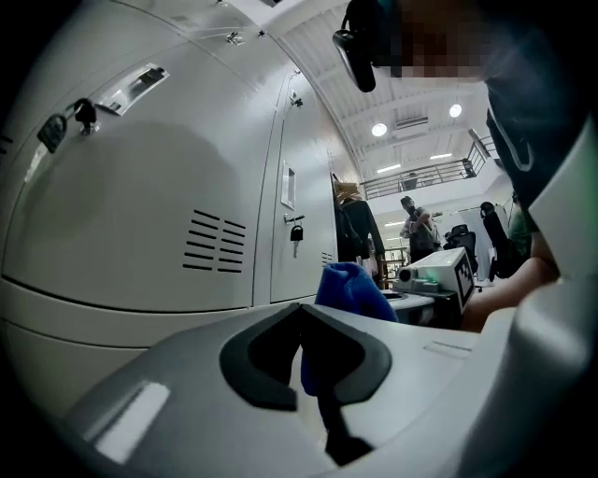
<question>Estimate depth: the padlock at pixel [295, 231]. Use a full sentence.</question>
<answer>The camera sees the padlock at pixel [295, 231] at a depth of 8.5 inches.</answer>
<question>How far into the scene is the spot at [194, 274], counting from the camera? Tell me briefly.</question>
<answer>The depth of the spot at [194, 274] is 4.4 inches.</answer>
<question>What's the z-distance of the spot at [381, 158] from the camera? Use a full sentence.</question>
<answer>In camera coordinates, the spot at [381, 158] has a depth of 161.7 inches.</answer>
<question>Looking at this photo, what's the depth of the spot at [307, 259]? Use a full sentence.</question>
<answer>The photo places the spot at [307, 259] at a depth of 11.3 inches.</answer>
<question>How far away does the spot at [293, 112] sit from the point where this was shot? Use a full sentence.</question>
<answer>From where the picture was taken, the spot at [293, 112] is about 14.2 inches away.</answer>
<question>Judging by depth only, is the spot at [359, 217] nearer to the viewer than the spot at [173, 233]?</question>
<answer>no</answer>
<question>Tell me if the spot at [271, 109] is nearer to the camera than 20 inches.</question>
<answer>yes</answer>
